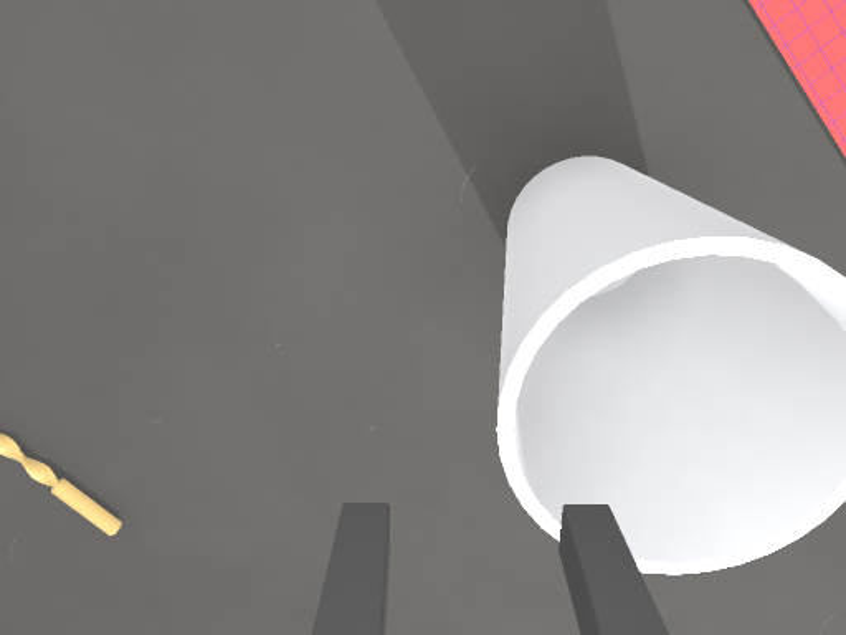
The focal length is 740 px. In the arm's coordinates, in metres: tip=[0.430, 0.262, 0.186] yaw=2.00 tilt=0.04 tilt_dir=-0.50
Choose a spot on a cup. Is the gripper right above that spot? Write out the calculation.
Cup: pixel (668, 369)
Going straight down, the gripper lands at: (461, 272)
Error right in the image ≈ 0.051 m
Error up in the image ≈ -0.006 m
Image right, in the arm's axes = (cos(yaw), sin(yaw)) = (cos(2.00), sin(2.00)) = (-0.416, 0.909)
Image up, in the arm's axes = (-sin(yaw), cos(yaw)) = (-0.909, -0.416)
Move = error right × image right + error up × image up = 0.051 × (-0.416, 0.909) + (-0.006) × (-0.909, -0.416) = (-0.016, 0.049) m
Target = tip + move = (0.430, 0.262) + (-0.016, 0.049) = (0.414, 0.311) m
Distance to move = √((-0.016)² + 0.049²) = 0.052 m
Lined up (within 0.02 m)? 0.052 ≥ 0.02, so no
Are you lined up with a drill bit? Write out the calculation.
Drill bit: pixel (61, 488)
Going straight down, the gripper lands at: (461, 272)
Error right in the image ≈ -0.144 m
Error up in the image ≈ -0.086 m
Image right, in the arm's axes = (cos(yaw), sin(yaw)) = (cos(2.00), sin(2.00)) = (-0.416, 0.909)
Image up, in the arm's axes = (-sin(yaw), cos(yaw)) = (-0.909, -0.416)
Move = error right × image right + error up × image up = -0.144 × (-0.416, 0.909) + (-0.086) × (-0.909, -0.416) = (0.138, -0.095) m
Target = tip + move = (0.430, 0.262) + (0.138, -0.095) = (0.568, 0.167) m
Distance to move = √(0.138² + (-0.095)²) = 0.168 m
Lined up (within 0.02 m)? 0.168 ≥ 0.02, so no
